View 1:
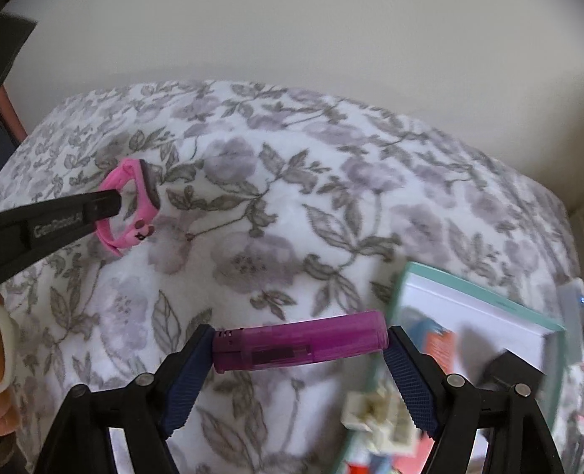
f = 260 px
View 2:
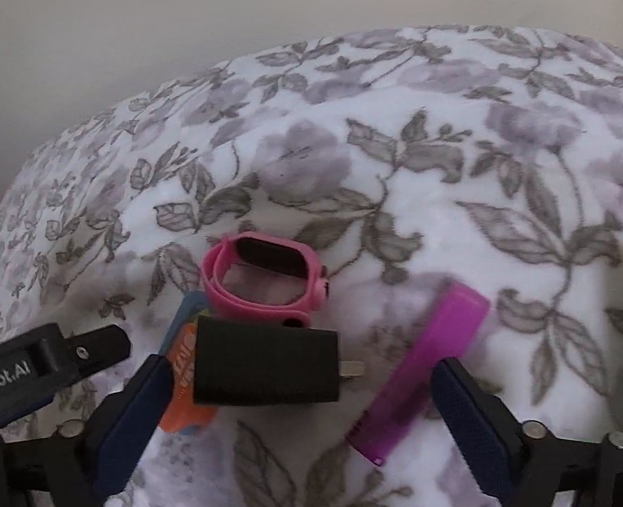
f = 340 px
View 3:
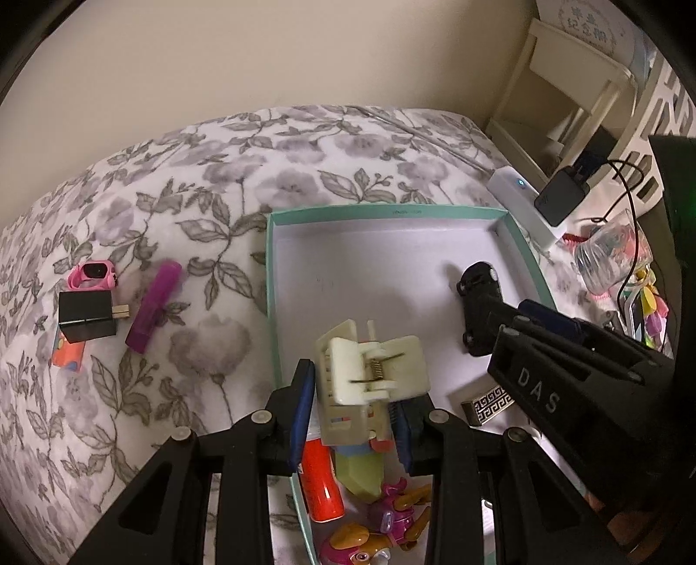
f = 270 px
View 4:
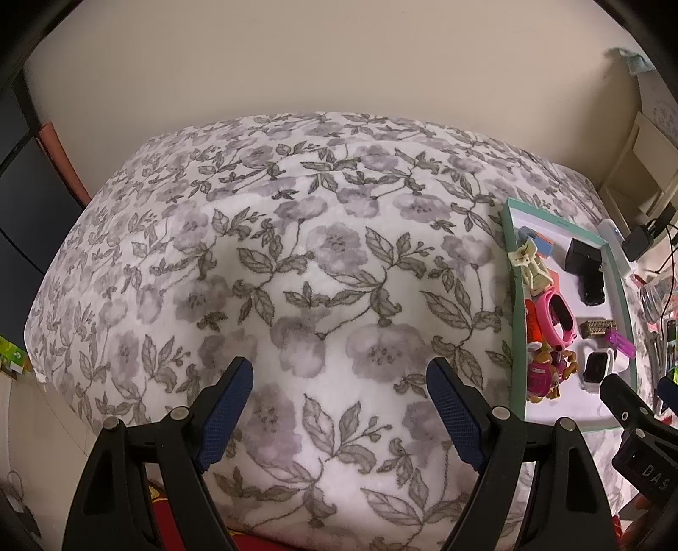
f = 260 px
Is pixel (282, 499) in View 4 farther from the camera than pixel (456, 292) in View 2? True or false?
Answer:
true
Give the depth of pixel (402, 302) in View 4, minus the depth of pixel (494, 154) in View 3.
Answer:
-8.3 cm
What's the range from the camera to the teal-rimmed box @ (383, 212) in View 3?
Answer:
20.9 cm
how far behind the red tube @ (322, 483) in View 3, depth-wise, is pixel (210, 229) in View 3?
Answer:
9.2 cm
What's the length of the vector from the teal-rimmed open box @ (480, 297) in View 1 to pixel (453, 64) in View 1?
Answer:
30.9 cm
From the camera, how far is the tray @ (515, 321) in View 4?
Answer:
22.4 cm
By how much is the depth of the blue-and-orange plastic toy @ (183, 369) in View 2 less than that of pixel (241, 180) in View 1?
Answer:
10.8 cm
